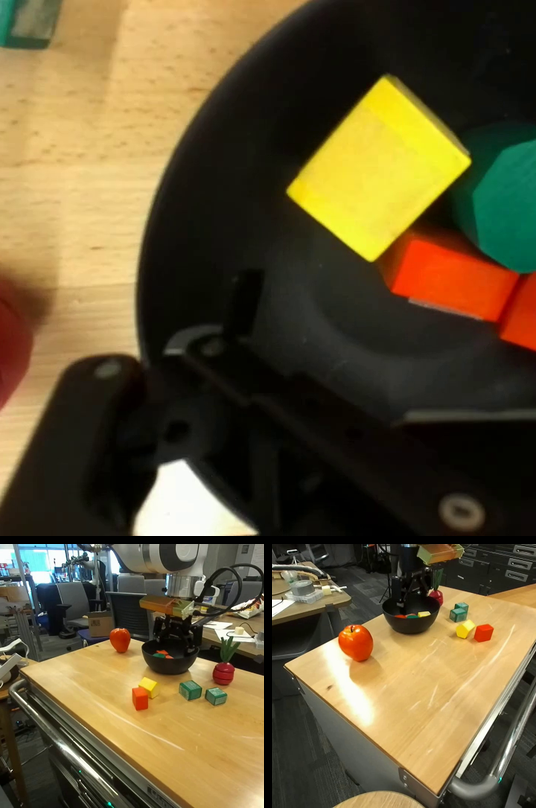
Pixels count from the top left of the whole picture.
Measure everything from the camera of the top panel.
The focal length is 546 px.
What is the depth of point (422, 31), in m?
0.139
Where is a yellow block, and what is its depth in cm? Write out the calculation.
Position in the image: (379, 168)
Endpoints: (326, 227), (432, 113)
Size in pixels = √((432 - 326)² + (227 - 113)²) = 156 px
Actual size ≈ 4.1 cm
Depth = focal length · actual size / size in pixels = 546 · 4.1 / 156 = 14.3 cm
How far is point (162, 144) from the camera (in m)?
0.176
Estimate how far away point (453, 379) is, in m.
0.202
